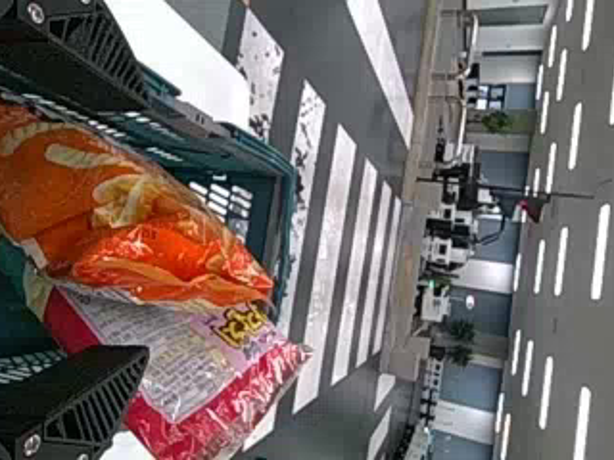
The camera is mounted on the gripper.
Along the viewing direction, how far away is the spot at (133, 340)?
247 millimeters
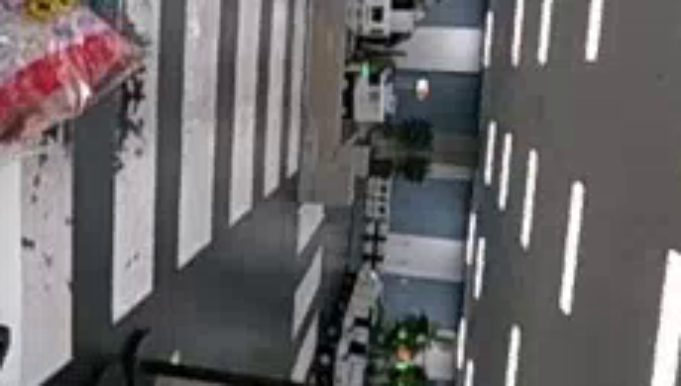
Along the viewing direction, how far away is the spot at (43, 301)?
2034 millimeters
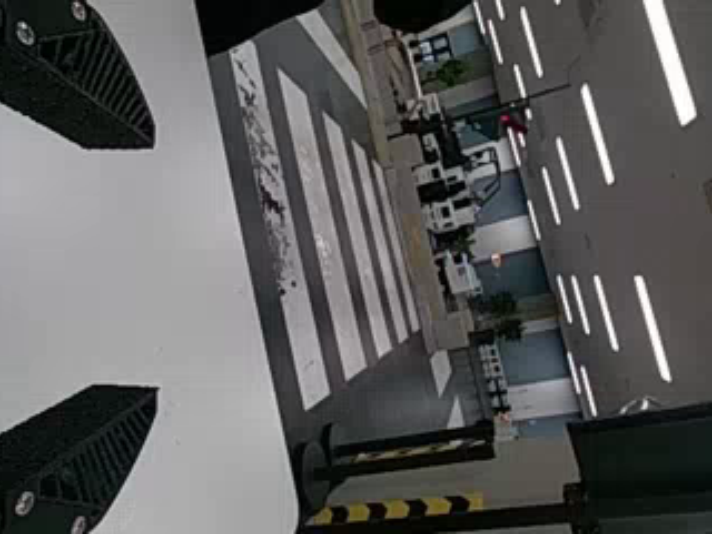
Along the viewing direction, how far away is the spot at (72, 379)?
359 millimeters
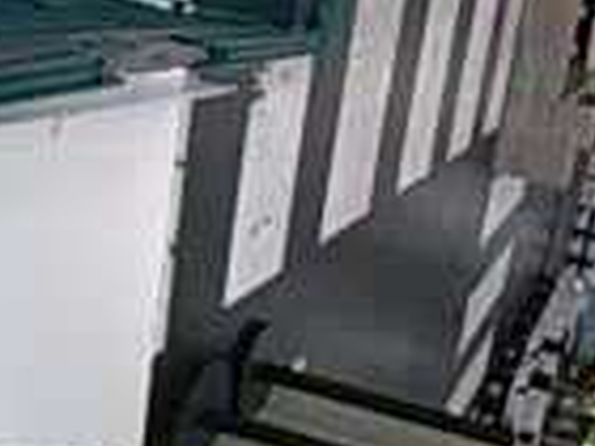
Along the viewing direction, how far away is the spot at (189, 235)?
2487 millimeters
